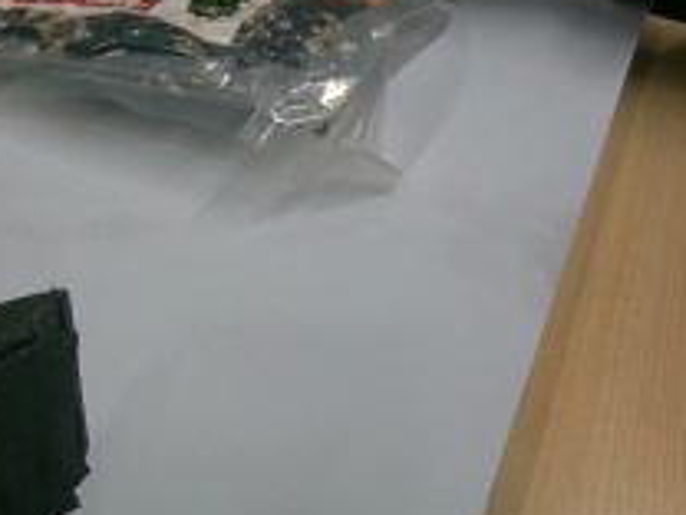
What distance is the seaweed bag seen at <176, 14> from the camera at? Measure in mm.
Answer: 271 millimetres
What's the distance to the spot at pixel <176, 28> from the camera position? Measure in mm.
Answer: 263 millimetres
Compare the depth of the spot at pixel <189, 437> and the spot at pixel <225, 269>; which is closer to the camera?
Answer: the spot at pixel <189, 437>
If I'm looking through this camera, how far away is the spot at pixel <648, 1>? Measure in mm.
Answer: 401 millimetres
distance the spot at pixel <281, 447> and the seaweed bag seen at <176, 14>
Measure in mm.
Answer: 178 millimetres
